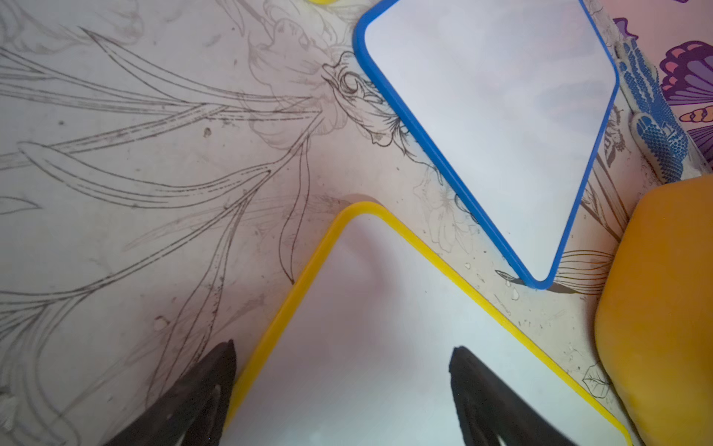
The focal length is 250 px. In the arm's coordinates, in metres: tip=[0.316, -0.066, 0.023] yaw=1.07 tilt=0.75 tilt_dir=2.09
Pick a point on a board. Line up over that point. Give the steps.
Board: at (345, 378)
Where the gripper would land: (327, 345)
Offset right in the picture ≈ 0.009 m
Offset up in the picture ≈ -0.014 m
Picture right, in the arm's axes = (cos(yaw), sin(yaw)) = (cos(1.07), sin(1.07)) = (0.480, 0.877)
Picture up, in the arm's axes = (-sin(yaw), cos(yaw)) = (-0.877, 0.480)
Move = offset right × picture right + offset up × picture up = 0.009 × (0.480, 0.877) + (-0.014) × (-0.877, 0.480) = (0.017, 0.001) m
Goal = tip + move = (0.316, -0.066) + (0.017, 0.001) = (0.333, -0.065) m
Distance to move = √(0.017² + 0.001²) = 0.017 m
Lined up before moving (within 0.02 m)? 0.017 < 0.02, so yes
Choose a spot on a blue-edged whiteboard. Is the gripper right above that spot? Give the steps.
Blue-edged whiteboard: at (496, 76)
Where the gripper would land: (327, 345)
Offset right in the picture ≈ 0.131 m
Offset up in the picture ≈ 0.161 m
Picture right, in the arm's axes = (cos(yaw), sin(yaw)) = (cos(1.07), sin(1.07)) = (0.480, 0.877)
Picture up, in the arm's axes = (-sin(yaw), cos(yaw)) = (-0.877, 0.480)
Move = offset right × picture right + offset up × picture up = 0.131 × (0.480, 0.877) + 0.161 × (-0.877, 0.480) = (-0.078, 0.192) m
Goal = tip + move = (0.316, -0.066) + (-0.078, 0.192) = (0.238, 0.126) m
Distance to move = √((-0.078)² + 0.192²) = 0.207 m
Lined up (within 0.02 m)? 0.207 ≥ 0.02, so no
